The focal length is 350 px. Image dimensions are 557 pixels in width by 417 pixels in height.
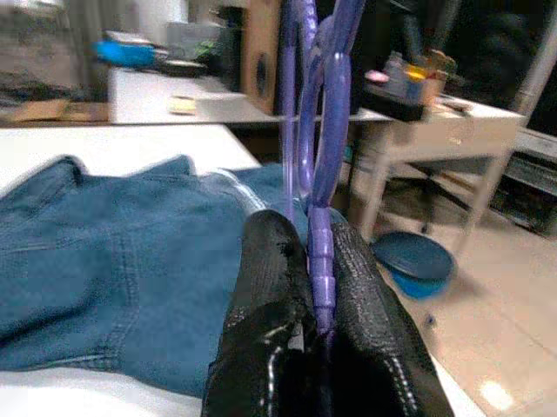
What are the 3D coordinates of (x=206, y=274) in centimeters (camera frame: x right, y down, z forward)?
(-5.6, 5.4, 27.7)

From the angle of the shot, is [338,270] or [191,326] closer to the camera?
[338,270]

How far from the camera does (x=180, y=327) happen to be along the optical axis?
0.761 feet

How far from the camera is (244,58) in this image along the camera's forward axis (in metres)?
0.977

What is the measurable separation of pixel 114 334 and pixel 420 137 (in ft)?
3.119

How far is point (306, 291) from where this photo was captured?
0.212 feet

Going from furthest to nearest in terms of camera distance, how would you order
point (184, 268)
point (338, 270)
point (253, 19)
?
point (253, 19) > point (184, 268) > point (338, 270)

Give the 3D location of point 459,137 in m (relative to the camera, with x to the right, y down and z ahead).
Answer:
(0.535, -0.198, 1.032)

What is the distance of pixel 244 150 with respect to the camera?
2.028 ft

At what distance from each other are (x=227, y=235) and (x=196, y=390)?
0.445 feet

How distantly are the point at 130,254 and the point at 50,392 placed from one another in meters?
0.101

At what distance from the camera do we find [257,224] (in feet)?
0.256

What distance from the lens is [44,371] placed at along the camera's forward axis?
0.212m

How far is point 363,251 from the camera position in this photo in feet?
0.245

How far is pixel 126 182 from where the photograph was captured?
0.349 metres

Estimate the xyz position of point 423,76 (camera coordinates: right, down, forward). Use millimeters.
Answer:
(400, -353, 965)

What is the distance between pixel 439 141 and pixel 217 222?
88.4 centimetres

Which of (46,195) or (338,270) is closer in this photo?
(338,270)

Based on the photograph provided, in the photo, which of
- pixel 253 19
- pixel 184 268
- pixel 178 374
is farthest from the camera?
pixel 253 19

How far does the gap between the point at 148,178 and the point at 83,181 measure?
73mm

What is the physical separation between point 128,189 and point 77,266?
0.349 feet

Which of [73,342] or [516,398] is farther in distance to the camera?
[516,398]

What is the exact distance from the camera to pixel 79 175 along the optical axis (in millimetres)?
376
